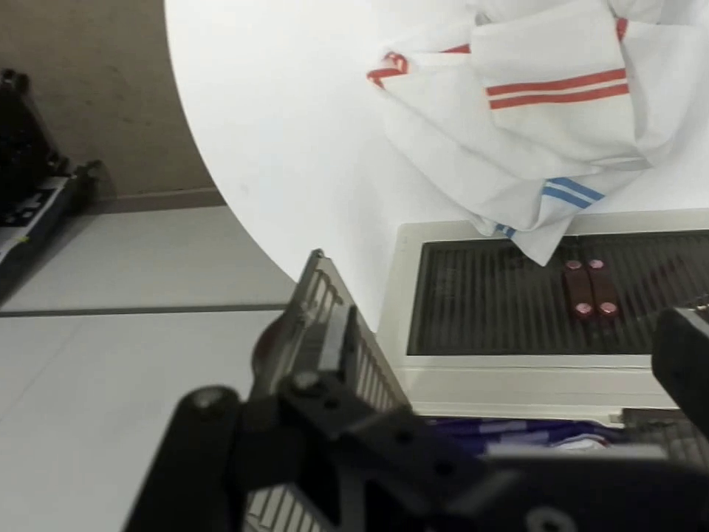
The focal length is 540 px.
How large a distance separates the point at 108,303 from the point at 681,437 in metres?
1.28

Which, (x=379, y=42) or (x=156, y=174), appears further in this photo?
(x=156, y=174)

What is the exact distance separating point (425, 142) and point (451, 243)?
14.8 centimetres

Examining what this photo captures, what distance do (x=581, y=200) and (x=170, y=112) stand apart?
4.561 ft

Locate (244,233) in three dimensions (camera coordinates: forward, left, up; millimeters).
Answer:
(1488, 294, 87)

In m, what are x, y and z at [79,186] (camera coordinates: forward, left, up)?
(1.854, 0.891, 0.259)

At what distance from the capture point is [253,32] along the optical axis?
2.160 feet

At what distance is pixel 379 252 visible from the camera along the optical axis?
2.673 ft

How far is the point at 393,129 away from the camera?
65.0 centimetres

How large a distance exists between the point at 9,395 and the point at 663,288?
4.079 ft

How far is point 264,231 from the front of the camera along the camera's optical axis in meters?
0.84

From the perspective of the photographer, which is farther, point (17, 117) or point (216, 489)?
point (17, 117)

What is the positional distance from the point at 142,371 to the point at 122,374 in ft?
0.14

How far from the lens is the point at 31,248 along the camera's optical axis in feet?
5.60

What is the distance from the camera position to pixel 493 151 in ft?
1.98

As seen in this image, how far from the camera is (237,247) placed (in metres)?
1.44

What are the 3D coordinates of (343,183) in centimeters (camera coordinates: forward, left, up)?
(75.4, 1.4, 11.4)

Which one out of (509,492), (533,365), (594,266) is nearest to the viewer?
(509,492)

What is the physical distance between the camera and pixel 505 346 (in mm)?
543

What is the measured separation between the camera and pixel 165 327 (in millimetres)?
1238

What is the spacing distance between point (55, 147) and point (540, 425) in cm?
185.7

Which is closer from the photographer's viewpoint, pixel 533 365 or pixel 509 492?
pixel 509 492

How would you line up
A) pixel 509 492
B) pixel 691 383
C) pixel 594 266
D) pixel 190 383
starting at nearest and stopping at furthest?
pixel 509 492
pixel 691 383
pixel 594 266
pixel 190 383
